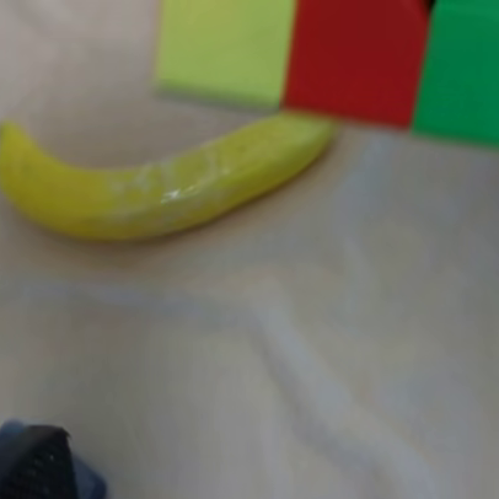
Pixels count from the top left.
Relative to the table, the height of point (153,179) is 0.031 meters.
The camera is 0.366 meters above the table.
